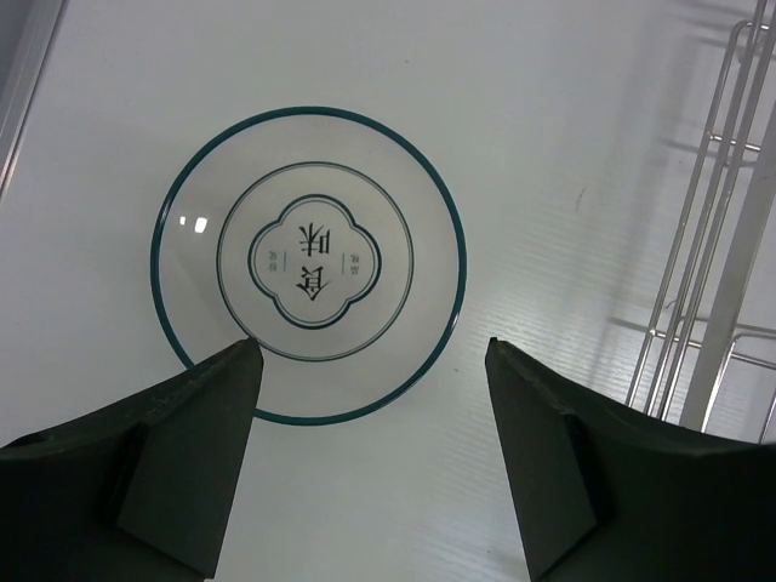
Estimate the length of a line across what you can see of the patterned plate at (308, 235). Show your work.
Actual size ≈ 18.9 cm
Edges: (183, 171), (438, 354)
Apparent size = √((438 − 183)² + (354 − 171)²) = 314 px
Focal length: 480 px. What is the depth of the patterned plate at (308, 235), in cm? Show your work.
Depth = focal length × actual size / apparent size = 480 × 18.9 / 314 = 28.9 cm
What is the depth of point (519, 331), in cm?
27.8
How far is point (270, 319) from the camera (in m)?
0.284
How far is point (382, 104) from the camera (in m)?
0.287
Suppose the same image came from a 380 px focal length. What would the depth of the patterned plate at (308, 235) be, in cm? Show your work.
Depth = focal length × actual size / apparent size = 380 × 18.9 / 314 = 22.9 cm
